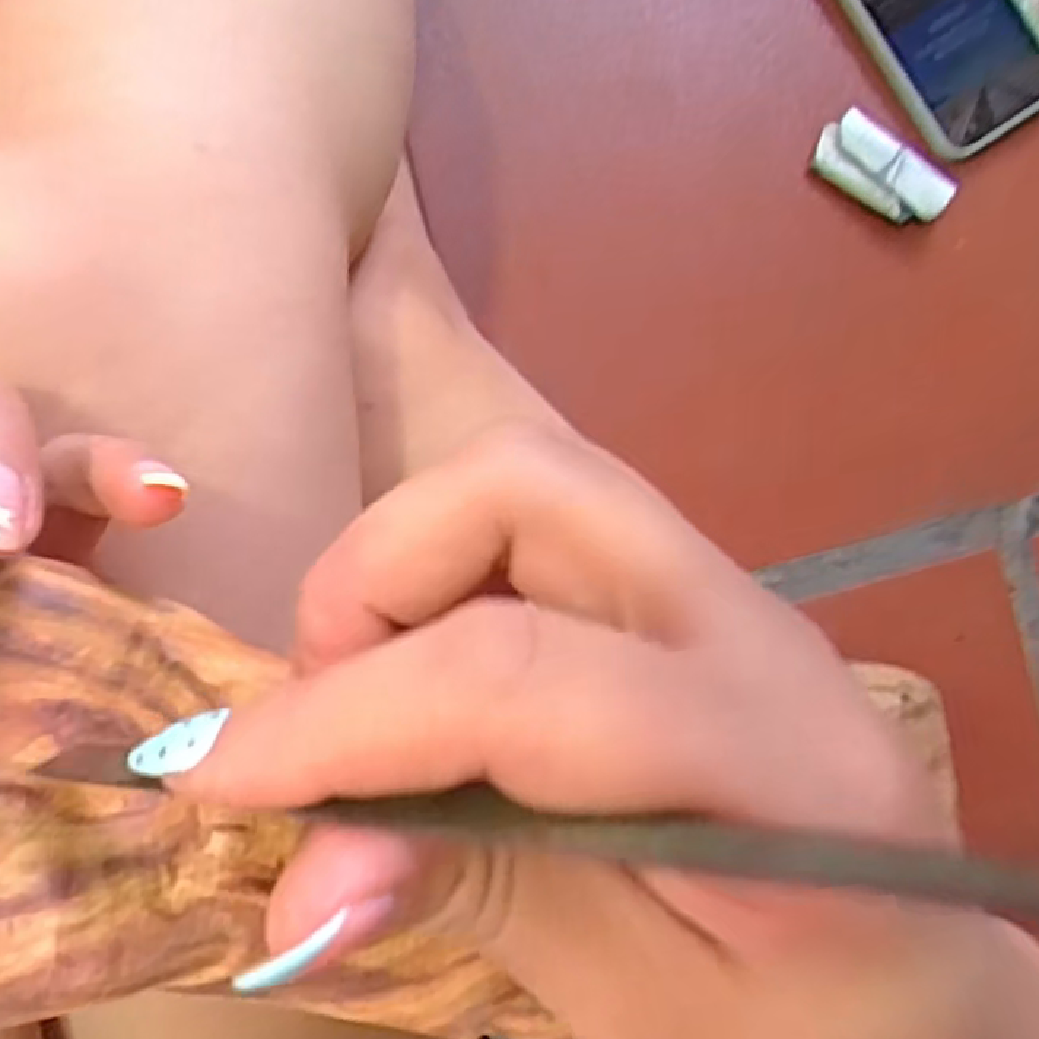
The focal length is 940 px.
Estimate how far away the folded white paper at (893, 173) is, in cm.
44.6
